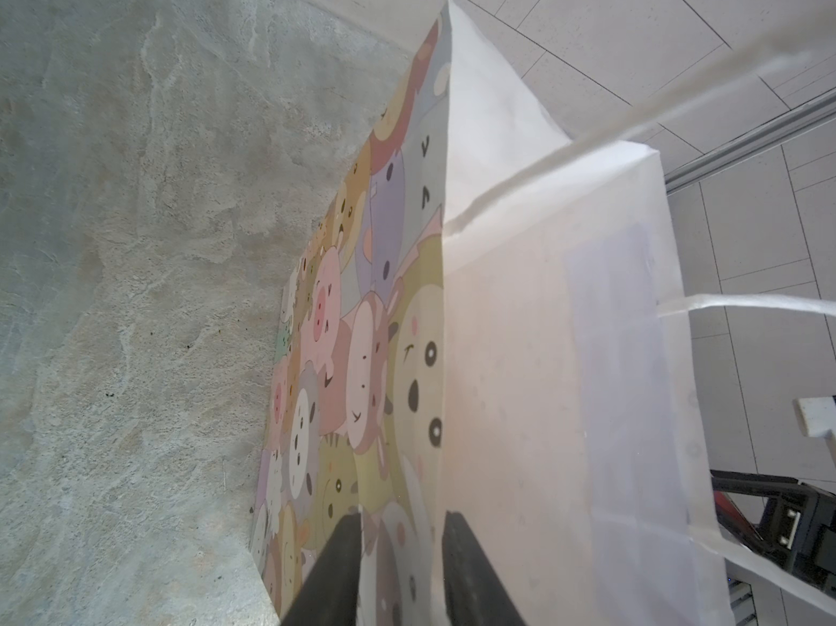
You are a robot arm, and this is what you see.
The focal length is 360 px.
Euclidean distance to the bag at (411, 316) from fingertips = 5.3 cm
